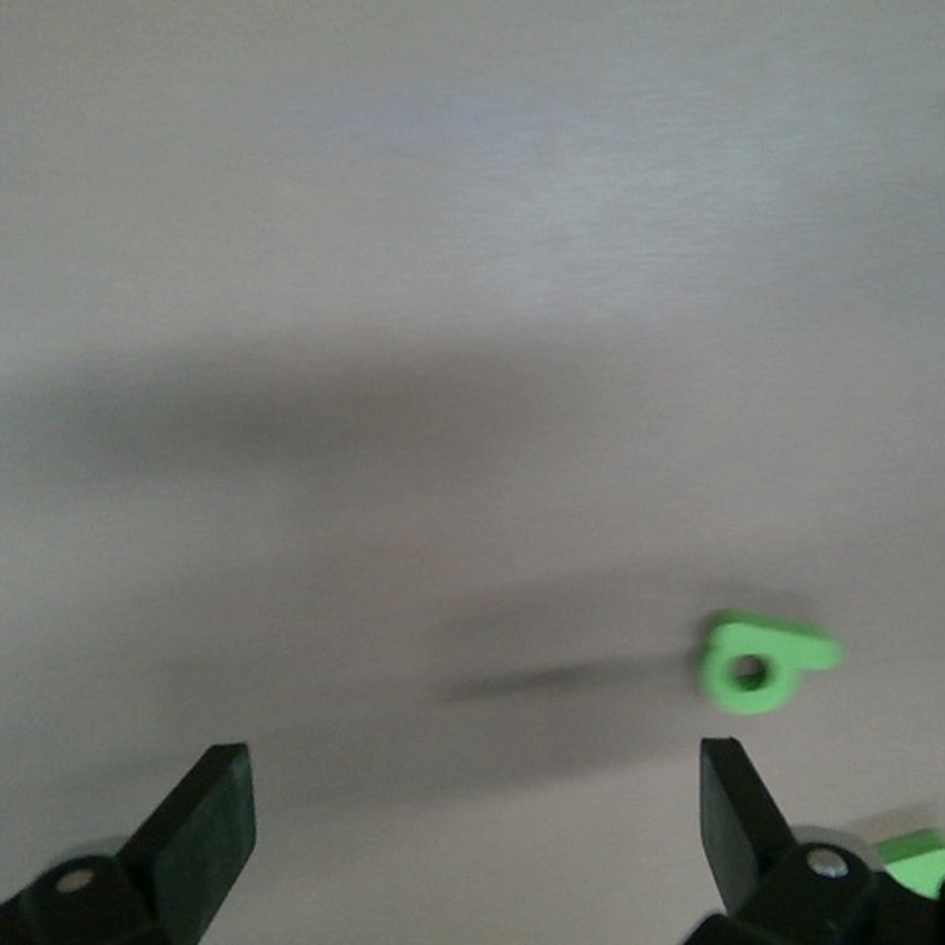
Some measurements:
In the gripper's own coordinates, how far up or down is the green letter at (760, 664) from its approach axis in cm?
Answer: up 0.7 centimeters
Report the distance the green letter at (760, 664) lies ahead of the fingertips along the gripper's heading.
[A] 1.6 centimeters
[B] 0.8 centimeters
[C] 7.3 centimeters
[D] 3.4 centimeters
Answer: [D] 3.4 centimeters
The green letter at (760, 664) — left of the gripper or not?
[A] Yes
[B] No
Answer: [B] No
